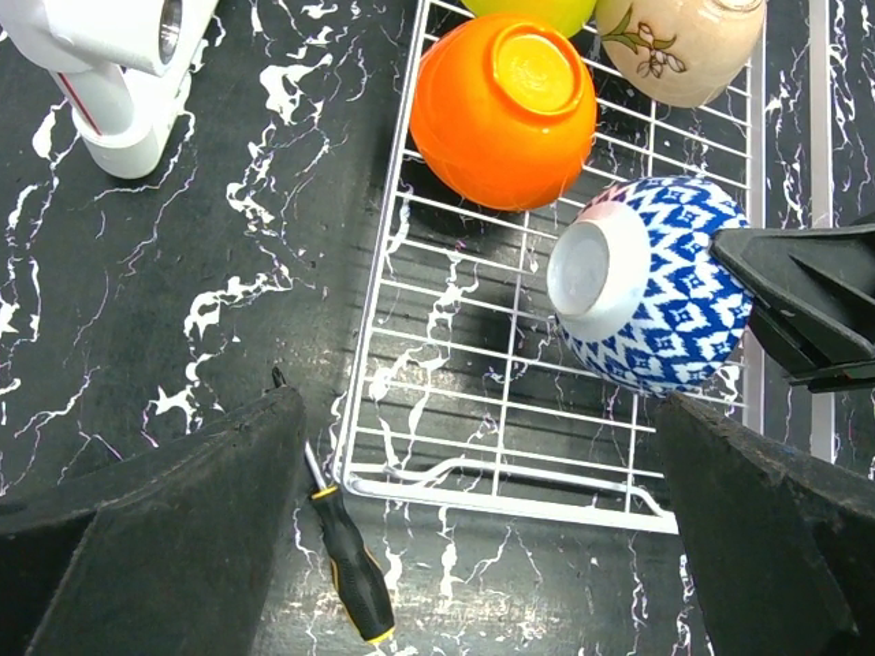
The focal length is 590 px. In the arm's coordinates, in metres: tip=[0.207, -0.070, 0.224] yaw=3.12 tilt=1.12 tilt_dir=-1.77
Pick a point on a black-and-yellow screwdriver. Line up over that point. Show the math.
Black-and-yellow screwdriver: at (360, 584)
Going straight down, the gripper lands at: (364, 432)
Gap right in the image: about 0.003 m
Gap up in the image: about -0.078 m
Image right, in the arm's axes = (cos(yaw), sin(yaw)) = (cos(3.12), sin(3.12)) = (-1.000, 0.022)
Image up, in the arm's axes = (-sin(yaw), cos(yaw)) = (-0.022, -1.000)
Move = gap right * image right + gap up * image up = 0.003 * (-1.000, 0.022) + (-0.078) * (-0.022, -1.000) = (-0.001, 0.078) m
Target = tip + move = (0.207, -0.070) + (-0.001, 0.078) = (0.206, 0.008) m
Length of the move = sqrt((-0.001)^2 + 0.078^2) = 0.078 m
Lined up to begin with (within 0.02 m)? 0.078 >= 0.02, so no
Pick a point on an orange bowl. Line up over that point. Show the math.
Orange bowl: at (505, 92)
Going straight down, the gripper lands at: (364, 432)
Gap right in the image: about 0.051 m
Gap up in the image: about 0.169 m
Image right, in the arm's axes = (cos(yaw), sin(yaw)) = (cos(3.12), sin(3.12)) = (-1.000, 0.022)
Image up, in the arm's axes = (-sin(yaw), cos(yaw)) = (-0.022, -1.000)
Move = gap right * image right + gap up * image up = 0.051 * (-1.000, 0.022) + 0.169 * (-0.022, -1.000) = (-0.055, -0.168) m
Target = tip + move = (0.207, -0.070) + (-0.055, -0.168) = (0.152, -0.238) m
Length of the move = sqrt((-0.055)^2 + (-0.168)^2) = 0.177 m
Lined up to begin with (within 0.02 m)? 0.177 >= 0.02, so no
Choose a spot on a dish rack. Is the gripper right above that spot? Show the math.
Dish rack: at (484, 429)
Going straight down, the gripper lands at: (364, 432)
Gap right in the image: about 0.079 m
Gap up in the image: about 0.005 m
Image right, in the arm's axes = (cos(yaw), sin(yaw)) = (cos(3.12), sin(3.12)) = (-1.000, 0.022)
Image up, in the arm's axes = (-sin(yaw), cos(yaw)) = (-0.022, -1.000)
Move = gap right * image right + gap up * image up = 0.079 * (-1.000, 0.022) + 0.005 * (-0.022, -1.000) = (-0.079, -0.003) m
Target = tip + move = (0.207, -0.070) + (-0.079, -0.003) = (0.128, -0.073) m
Length of the move = sqrt((-0.079)^2 + (-0.003)^2) = 0.079 m
Lined up (within 0.02 m)? 0.079 >= 0.02, so no
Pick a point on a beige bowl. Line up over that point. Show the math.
Beige bowl: at (678, 41)
Going straight down, the gripper lands at: (364, 432)
Gap right in the image: about 0.174 m
Gap up in the image: about 0.242 m
Image right, in the arm's axes = (cos(yaw), sin(yaw)) = (cos(3.12), sin(3.12)) = (-1.000, 0.022)
Image up, in the arm's axes = (-sin(yaw), cos(yaw)) = (-0.022, -1.000)
Move = gap right * image right + gap up * image up = 0.174 * (-1.000, 0.022) + 0.242 * (-0.022, -1.000) = (-0.179, -0.238) m
Target = tip + move = (0.207, -0.070) + (-0.179, -0.238) = (0.028, -0.308) m
Length of the move = sqrt((-0.179)^2 + (-0.238)^2) = 0.298 m
Lined up to begin with (within 0.02 m)? 0.298 >= 0.02, so no
